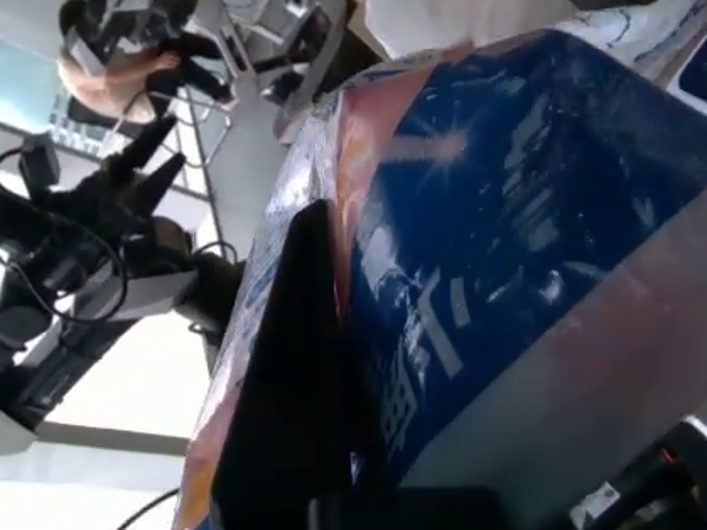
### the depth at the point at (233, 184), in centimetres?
301.5 centimetres.

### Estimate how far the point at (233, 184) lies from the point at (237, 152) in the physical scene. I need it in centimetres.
23.3 centimetres.

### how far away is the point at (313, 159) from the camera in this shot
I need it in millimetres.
125 millimetres.

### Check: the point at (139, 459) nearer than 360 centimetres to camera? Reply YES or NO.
YES.

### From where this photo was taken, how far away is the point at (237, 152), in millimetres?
3129 millimetres.

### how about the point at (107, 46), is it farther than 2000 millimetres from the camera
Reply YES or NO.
NO.

